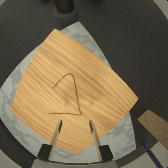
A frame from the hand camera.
Query: depth of the spot at pixel (88, 104)
Options: 12.1 centimetres | 23.2 centimetres | 44.6 centimetres | 85.7 centimetres
Result: 23.2 centimetres
Query: How far is the spot at pixel (19, 79) located from the spot at pixel (90, 135)?
Options: 34.4 centimetres | 61.3 centimetres | 19.3 centimetres
Result: 34.4 centimetres
Query: distance camera the spot at pixel (135, 132)
Options: 27.6 centimetres | 59.5 centimetres | 128.1 centimetres | 276.0 centimetres
Result: 128.1 centimetres
Query: Based on this photo, what's the distance between the spot at pixel (119, 46) and the spot at pixel (16, 62)?
Options: 91.4 centimetres | 171.3 centimetres
Result: 171.3 centimetres
Query: For my depth test, please say which of the spot at pixel (90, 135) and the spot at pixel (119, 46) is the farther object.
Options: the spot at pixel (119, 46) | the spot at pixel (90, 135)
Result: the spot at pixel (119, 46)
Query: between the spot at pixel (116, 23) and the spot at pixel (19, 79) which is further from camera
Options: the spot at pixel (19, 79) | the spot at pixel (116, 23)
Result: the spot at pixel (116, 23)
